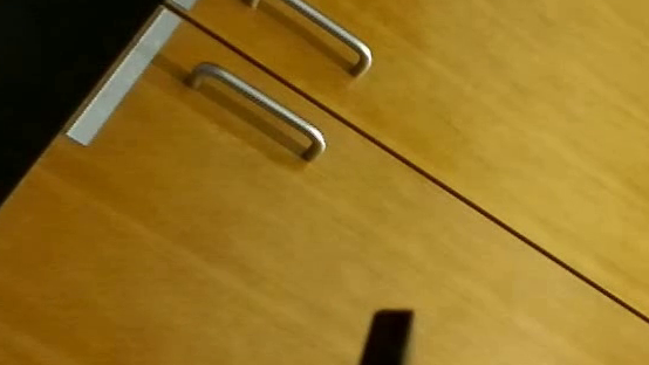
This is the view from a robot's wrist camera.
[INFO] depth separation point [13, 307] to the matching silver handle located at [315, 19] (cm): 13.9
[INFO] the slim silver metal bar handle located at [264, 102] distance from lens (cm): 63.1
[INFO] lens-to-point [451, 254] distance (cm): 66.0
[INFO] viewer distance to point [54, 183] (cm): 57.4
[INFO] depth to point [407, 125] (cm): 69.0
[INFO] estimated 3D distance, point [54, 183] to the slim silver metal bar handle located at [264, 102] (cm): 14.7
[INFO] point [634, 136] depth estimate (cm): 78.2
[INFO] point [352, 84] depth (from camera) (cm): 68.7
